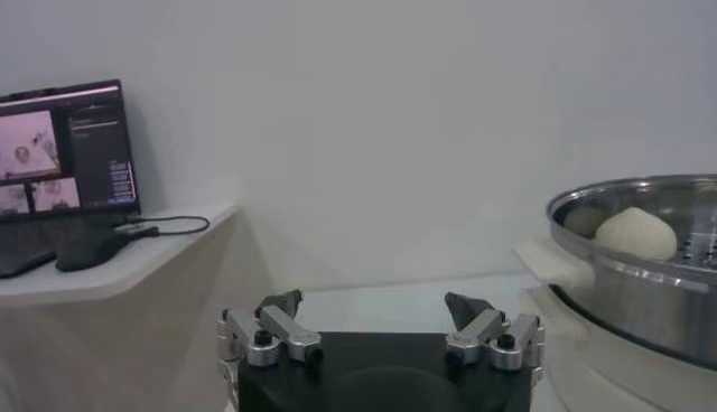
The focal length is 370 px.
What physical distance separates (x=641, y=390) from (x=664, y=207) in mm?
255

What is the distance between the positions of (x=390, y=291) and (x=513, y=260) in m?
0.249

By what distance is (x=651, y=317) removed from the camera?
0.908 feet

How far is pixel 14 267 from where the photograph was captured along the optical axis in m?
0.463

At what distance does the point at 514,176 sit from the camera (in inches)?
27.00

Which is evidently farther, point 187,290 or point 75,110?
point 187,290

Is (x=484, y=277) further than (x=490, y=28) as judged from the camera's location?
Yes

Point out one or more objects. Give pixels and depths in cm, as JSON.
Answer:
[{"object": "steamer", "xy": [643, 269], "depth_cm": 27.3}]

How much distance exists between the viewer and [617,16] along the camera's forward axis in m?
0.616

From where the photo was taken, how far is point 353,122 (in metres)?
0.681

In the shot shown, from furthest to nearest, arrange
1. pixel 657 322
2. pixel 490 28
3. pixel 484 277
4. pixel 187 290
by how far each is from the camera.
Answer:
pixel 187 290, pixel 484 277, pixel 490 28, pixel 657 322

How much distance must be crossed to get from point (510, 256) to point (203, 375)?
28.72 inches

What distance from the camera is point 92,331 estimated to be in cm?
84.1

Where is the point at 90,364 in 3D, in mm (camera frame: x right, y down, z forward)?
(-641, 372, 866)

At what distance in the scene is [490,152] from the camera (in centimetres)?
67.9

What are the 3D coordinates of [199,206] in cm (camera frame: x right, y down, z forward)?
(-31.4, -0.2, 71.9)

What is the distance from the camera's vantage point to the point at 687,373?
0.269 metres

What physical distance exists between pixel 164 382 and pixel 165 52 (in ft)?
2.396
